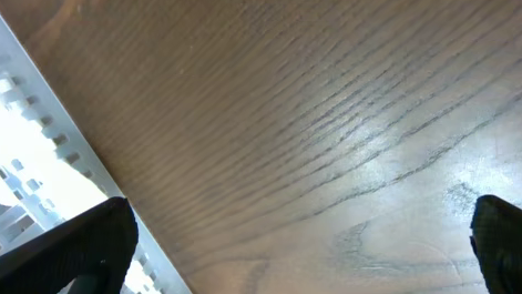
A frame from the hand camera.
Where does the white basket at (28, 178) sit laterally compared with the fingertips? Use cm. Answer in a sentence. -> The left-right offset of the white basket at (28, 178) with respect to the end effector is 14.9 cm to the left.
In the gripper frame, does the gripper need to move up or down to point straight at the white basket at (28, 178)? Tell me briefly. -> Shift down.
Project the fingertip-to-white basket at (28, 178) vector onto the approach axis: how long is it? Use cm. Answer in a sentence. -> Measured along the approach axis, the fingertips are short of the white basket at (28, 178) by 8.7 cm.
